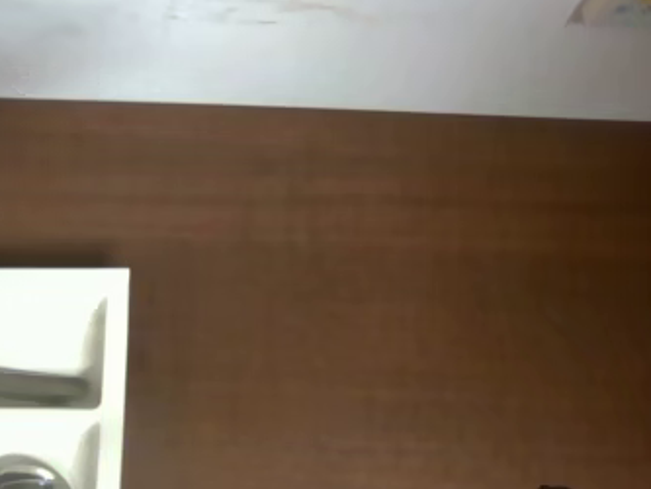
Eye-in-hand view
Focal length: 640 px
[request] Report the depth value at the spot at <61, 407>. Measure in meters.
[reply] 0.485m.
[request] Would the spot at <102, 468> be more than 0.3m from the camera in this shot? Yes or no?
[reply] Yes.
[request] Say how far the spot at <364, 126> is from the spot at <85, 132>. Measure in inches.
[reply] 11.0in.
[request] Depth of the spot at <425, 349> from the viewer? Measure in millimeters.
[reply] 573mm.
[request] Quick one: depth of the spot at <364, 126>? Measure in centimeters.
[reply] 66.3cm.
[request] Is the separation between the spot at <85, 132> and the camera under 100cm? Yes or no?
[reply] Yes.
